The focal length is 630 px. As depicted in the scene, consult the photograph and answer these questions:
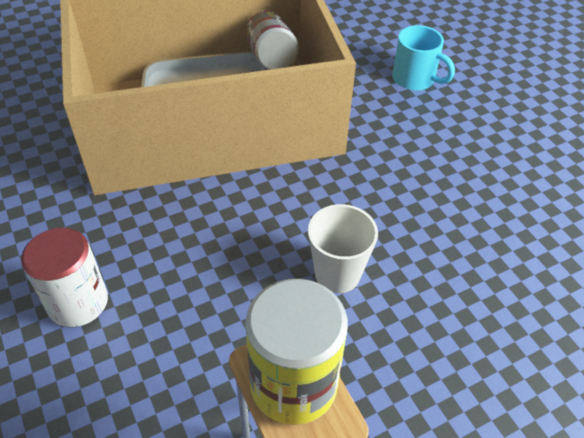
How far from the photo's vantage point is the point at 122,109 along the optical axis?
0.81 meters

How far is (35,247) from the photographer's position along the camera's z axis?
71.6cm

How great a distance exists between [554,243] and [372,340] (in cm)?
30.6

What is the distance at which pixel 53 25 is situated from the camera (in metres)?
1.18

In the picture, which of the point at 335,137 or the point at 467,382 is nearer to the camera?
the point at 467,382

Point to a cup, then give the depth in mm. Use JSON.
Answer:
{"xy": [343, 241], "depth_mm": 825}

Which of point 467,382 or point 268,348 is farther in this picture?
point 467,382

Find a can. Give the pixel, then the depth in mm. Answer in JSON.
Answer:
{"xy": [271, 41], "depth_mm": 928}

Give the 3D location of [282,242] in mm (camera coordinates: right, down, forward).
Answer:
(-12, 32, 865)

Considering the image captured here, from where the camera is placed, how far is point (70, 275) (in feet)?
2.30

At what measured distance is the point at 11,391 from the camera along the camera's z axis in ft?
2.37

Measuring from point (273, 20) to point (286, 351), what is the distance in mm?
659

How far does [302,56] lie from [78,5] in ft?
1.21

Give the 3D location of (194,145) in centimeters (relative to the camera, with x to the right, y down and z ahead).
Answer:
(-13.8, -10.3, 88.8)

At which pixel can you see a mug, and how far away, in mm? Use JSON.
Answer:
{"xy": [420, 63], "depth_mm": 1036}

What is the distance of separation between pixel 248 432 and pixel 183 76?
1.969 feet

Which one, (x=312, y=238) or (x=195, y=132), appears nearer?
(x=312, y=238)

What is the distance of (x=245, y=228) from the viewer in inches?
34.60

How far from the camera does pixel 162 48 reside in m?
1.04

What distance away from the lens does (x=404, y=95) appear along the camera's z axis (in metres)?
1.07
